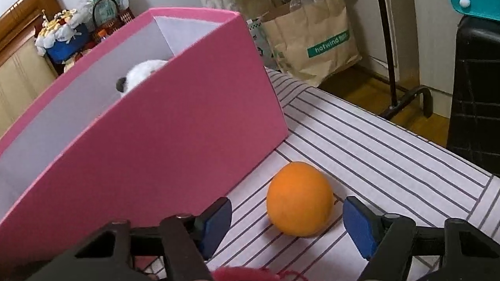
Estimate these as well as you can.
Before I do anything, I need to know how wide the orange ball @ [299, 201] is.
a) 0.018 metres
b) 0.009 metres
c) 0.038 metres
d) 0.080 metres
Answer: c)
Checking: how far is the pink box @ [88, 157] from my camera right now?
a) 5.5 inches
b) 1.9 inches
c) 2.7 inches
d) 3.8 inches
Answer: a)
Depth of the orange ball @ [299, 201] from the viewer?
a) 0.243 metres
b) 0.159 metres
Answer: b)
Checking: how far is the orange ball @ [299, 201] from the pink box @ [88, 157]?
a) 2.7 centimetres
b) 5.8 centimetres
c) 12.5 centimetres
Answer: c)
